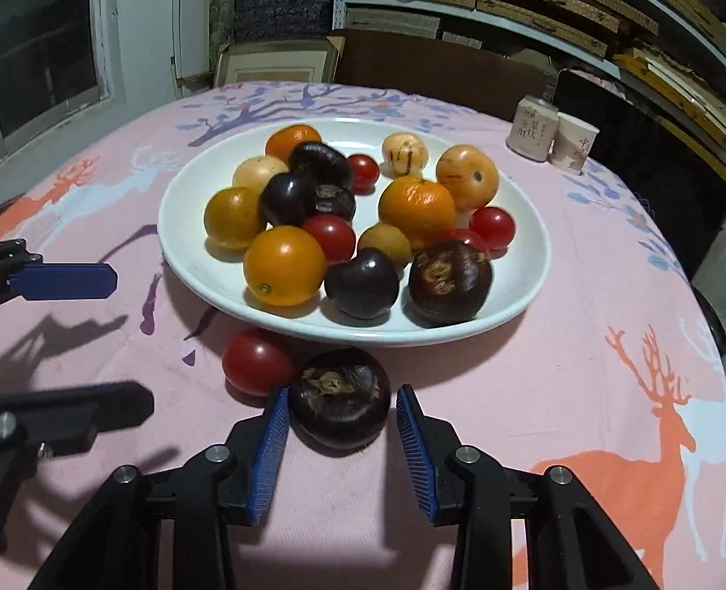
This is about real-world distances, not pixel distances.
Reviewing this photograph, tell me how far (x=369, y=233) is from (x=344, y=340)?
0.07m

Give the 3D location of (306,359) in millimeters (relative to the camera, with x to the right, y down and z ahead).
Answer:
(-24, 28, 135)

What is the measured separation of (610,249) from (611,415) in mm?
196

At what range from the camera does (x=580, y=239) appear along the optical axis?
0.842 ft

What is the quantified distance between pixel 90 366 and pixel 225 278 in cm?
9.4

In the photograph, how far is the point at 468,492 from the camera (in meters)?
0.07

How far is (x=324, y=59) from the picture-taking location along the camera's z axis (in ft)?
3.57

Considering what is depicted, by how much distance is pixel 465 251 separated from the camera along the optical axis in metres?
0.14

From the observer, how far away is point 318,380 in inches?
4.65

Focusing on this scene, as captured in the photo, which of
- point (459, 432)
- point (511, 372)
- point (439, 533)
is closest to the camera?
point (439, 533)

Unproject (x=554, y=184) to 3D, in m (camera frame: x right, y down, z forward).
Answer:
(0.250, -0.146, 0.347)

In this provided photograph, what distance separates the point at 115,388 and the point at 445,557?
12.8 centimetres

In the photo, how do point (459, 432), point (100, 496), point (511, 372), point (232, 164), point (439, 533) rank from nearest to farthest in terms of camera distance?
point (100, 496) < point (439, 533) < point (459, 432) < point (511, 372) < point (232, 164)

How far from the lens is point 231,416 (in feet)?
0.40

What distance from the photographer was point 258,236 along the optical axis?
0.14m

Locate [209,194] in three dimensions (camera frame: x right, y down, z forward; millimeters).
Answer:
(-111, -75, 208)

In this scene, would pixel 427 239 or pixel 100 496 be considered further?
pixel 427 239

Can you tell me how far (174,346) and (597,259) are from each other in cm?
32.8

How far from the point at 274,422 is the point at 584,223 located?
348 mm

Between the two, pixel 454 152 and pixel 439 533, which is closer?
pixel 439 533

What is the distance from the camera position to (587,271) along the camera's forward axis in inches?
8.71

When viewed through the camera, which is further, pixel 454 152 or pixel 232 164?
pixel 232 164

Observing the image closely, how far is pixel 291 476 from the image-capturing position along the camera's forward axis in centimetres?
10.8
